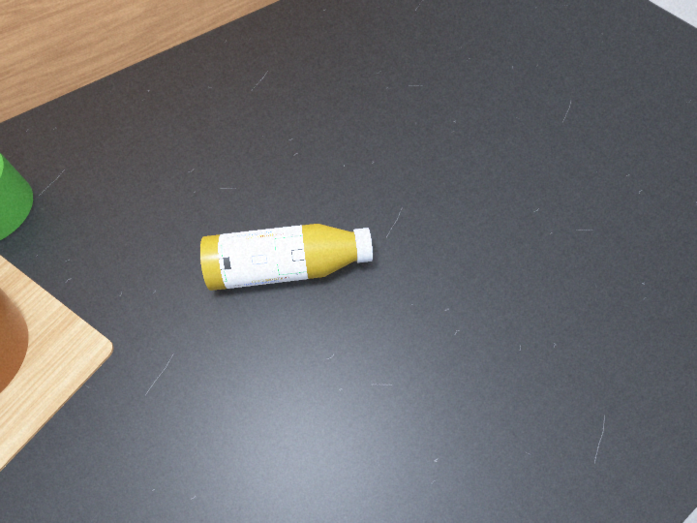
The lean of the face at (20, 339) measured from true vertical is 12°.
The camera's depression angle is 61°.
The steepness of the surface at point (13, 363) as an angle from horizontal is 78°.
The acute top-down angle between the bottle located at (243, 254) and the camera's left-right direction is 8°.
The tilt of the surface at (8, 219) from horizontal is 90°.
